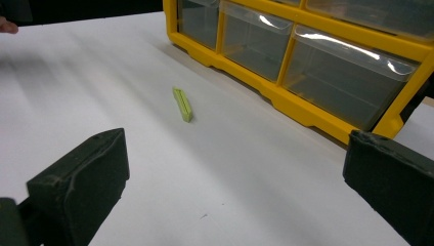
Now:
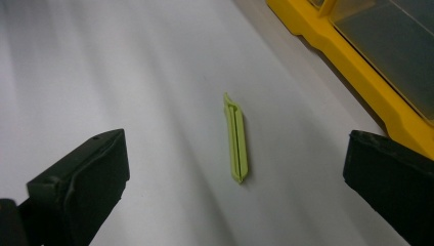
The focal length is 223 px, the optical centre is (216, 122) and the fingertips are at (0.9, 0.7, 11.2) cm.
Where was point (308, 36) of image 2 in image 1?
[214, 63]
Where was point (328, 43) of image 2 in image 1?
[225, 64]
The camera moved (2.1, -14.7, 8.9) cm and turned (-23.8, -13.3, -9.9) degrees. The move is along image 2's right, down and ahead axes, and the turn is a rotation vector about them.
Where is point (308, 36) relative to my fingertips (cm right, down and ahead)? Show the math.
Match in image 1: (214, 63)
Lens distortion: small
With the camera's turn undone = (214, 63) rotated by (23.8, 13.3, 9.9) degrees = (296, -55)
Shift in y = -55 - 36 = -91 px
Pixels from centre = -55 - 122 = -177 px
Depth = (focal length * move down - pixels from centre * move ahead) / shift = (223 * (-14.7) - (-177) * 8.9) / (-91) = (-3278.1 - (-1575.3)) / (-91) = -1702.8 / (-91) = 18.7 cm
Right of the camera = (x - centre x) * depth / focal length = (308 - 216) * 18.7 / 223 = 7.7 cm
Down from the camera = (y - centre y) * depth / focal length = (36 - 122) * 18.7 / 223 = -7.2 cm
From the fingertips = (right, down, depth) - fingertips = (7.7, -7.2, 18.7) - (0.9, 0.7, 11.2) = (6.8, -7.9, 7.5) cm
Between the fingers? no
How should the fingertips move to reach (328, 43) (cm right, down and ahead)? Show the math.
Match in image 1: (225, 64)
Lens distortion: small
With the camera's turn undone = (225, 64) rotated by (23.8, 13.3, 9.9) degrees = (310, -52)
Shift in y = -52 - 43 = -95 px
Pixels from centre = -52 - 122 = -174 px
Depth = (focal length * move down - pixels from centre * move ahead) / shift = (223 * (-14.7) - (-174) * 8.9) / (-95) = (-3278.1 - (-1548.6)) / (-95) = -1729.5 / (-95) = 18.2 cm
Right of the camera = (x - centre x) * depth / focal length = (328 - 216) * 18.2 / 223 = 9.1 cm
Down from the camera = (y - centre y) * depth / focal length = (43 - 122) * 18.2 / 223 = -6.4 cm
From the fingertips = (right, down, depth) - fingertips = (9.1, -6.4, 18.2) - (0.9, 0.7, 11.2) = (8.2, -7.1, 7.0) cm
Between the fingers? no
